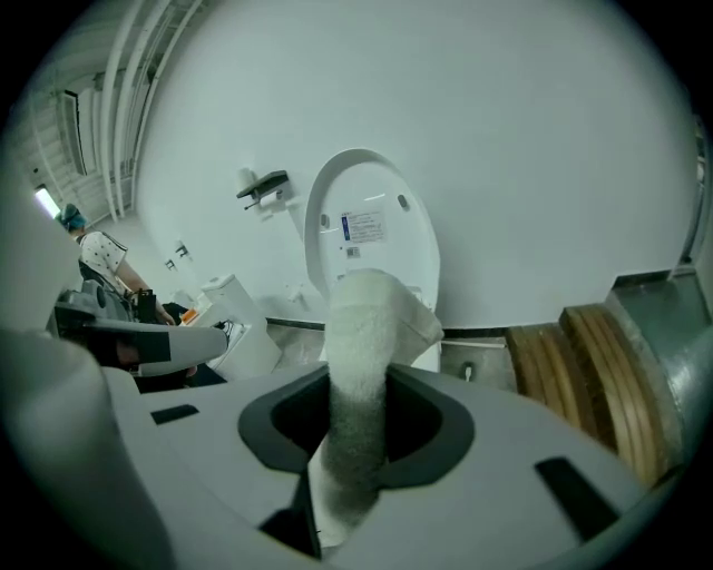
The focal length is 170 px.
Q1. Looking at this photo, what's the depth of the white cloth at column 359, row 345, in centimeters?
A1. 8.4

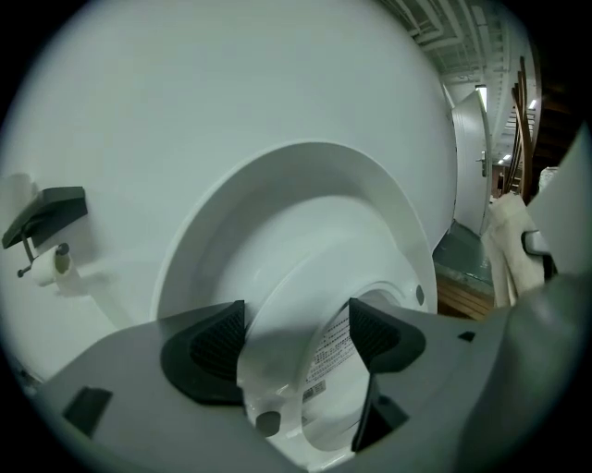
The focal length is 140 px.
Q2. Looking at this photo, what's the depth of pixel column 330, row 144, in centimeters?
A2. 8.6

